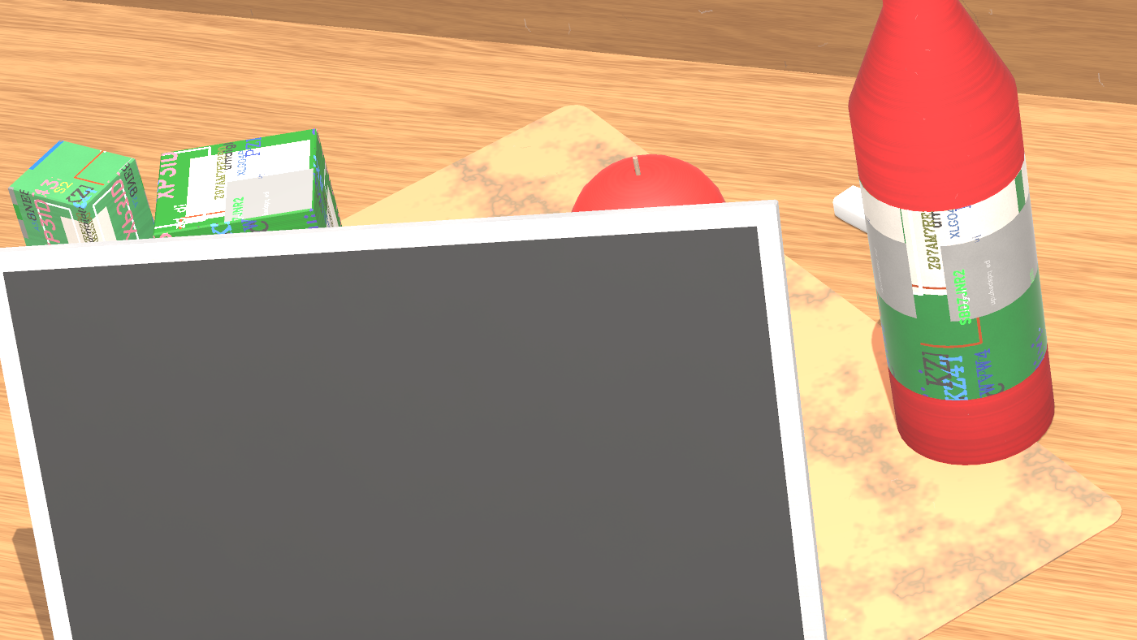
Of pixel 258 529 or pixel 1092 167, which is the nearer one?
pixel 258 529

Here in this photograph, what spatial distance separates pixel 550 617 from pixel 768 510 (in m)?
0.114

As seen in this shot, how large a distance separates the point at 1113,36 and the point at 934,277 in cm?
60.7

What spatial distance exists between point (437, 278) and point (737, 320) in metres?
0.131

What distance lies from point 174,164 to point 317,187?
7.4 centimetres

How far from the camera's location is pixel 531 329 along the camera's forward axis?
64.61 inches

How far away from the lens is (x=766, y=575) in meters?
1.666

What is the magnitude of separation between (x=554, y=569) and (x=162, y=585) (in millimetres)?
182

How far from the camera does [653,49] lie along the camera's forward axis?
7.992 ft

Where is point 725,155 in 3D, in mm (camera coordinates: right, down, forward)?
(84, -88, 2019)

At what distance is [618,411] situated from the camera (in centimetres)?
164.8

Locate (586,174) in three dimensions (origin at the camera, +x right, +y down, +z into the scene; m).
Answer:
(0.010, -0.078, 2.026)

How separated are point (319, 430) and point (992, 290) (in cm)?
31.3

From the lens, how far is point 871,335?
1.875 m

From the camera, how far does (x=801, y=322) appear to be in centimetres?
189.3

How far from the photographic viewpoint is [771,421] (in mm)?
1638

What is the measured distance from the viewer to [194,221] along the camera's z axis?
5.696 ft

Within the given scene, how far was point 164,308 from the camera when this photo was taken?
1667mm

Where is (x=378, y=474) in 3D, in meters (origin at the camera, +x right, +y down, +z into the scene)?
(-0.084, 0.069, 1.680)

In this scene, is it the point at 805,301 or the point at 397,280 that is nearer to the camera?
the point at 397,280
